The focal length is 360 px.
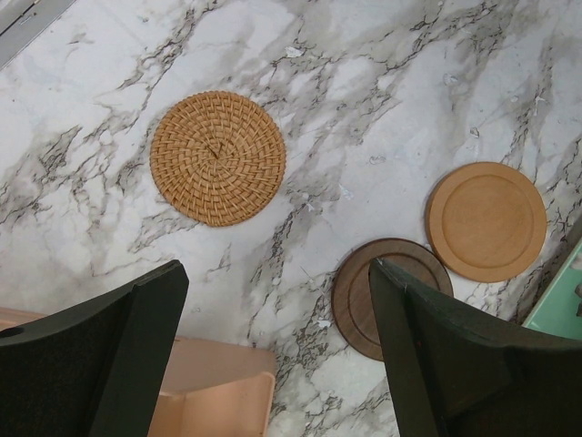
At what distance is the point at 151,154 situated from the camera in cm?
26.0

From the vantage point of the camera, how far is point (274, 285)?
10.35 inches

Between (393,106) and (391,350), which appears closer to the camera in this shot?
(391,350)

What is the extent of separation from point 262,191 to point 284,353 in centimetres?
12.0

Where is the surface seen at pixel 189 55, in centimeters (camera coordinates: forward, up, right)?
(26.8, 12.7, -7.9)

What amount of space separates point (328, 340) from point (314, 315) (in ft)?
0.071

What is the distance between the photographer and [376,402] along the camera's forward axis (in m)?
0.262

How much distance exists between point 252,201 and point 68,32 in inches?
7.50

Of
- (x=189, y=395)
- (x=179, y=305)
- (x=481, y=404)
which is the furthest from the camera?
(x=189, y=395)

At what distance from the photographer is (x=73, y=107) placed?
0.264 m

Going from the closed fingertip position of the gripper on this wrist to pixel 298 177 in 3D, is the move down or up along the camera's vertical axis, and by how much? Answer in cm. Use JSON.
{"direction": "up", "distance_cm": 5.3}

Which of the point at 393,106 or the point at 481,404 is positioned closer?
the point at 481,404

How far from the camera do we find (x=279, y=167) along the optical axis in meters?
0.261

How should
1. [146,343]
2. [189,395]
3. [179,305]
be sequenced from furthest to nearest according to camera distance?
1. [189,395]
2. [179,305]
3. [146,343]

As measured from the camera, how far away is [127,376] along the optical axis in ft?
0.315

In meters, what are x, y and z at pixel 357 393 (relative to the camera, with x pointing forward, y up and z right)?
(0.262, -0.126, 0.047)

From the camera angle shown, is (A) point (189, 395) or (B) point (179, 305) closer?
(B) point (179, 305)

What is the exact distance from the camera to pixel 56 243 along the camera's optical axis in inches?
10.24

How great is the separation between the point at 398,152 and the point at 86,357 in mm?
243

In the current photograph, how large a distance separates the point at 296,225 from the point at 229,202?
51 mm

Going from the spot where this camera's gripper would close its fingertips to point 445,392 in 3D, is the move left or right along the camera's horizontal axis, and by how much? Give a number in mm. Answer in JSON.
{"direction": "right", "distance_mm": 41}

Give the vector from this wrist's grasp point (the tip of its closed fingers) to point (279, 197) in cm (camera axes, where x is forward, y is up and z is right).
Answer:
(11.7, 3.8, -0.4)

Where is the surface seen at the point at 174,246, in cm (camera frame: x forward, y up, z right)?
(26.2, -1.7, -8.9)

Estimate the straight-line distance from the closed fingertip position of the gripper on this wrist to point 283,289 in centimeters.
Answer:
11.8

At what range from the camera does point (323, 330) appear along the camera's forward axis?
26.3cm

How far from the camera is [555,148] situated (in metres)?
0.273

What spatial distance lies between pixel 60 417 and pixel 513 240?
0.942 ft
